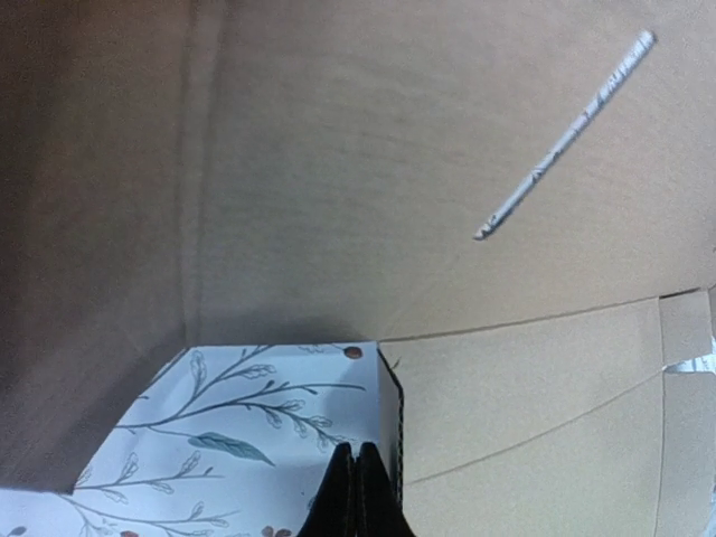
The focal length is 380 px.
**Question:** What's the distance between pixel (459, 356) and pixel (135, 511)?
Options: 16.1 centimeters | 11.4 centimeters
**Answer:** 16.1 centimeters

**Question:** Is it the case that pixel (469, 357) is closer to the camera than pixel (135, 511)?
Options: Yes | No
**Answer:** No

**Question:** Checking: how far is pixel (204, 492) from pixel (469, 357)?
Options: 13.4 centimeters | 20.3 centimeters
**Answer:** 13.4 centimeters

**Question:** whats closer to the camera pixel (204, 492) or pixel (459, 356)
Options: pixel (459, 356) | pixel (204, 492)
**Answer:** pixel (204, 492)

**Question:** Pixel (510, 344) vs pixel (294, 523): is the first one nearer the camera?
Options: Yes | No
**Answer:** No

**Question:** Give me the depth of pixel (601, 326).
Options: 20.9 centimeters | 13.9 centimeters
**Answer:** 20.9 centimeters

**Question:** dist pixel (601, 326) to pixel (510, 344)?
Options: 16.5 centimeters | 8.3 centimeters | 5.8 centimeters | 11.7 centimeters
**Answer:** 8.3 centimeters

